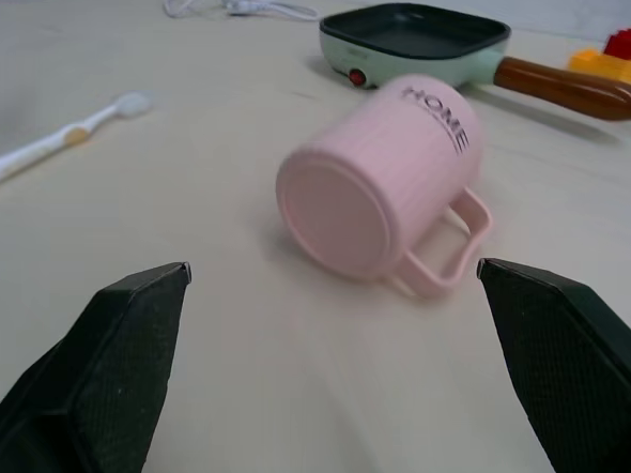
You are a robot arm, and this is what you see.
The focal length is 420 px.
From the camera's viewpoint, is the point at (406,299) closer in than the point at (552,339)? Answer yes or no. no
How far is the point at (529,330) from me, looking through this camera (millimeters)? 79
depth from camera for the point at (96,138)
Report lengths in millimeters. 347
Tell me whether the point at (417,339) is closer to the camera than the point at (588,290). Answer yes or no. no
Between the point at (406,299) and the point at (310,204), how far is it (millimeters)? 69
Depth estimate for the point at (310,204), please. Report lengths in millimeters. 211
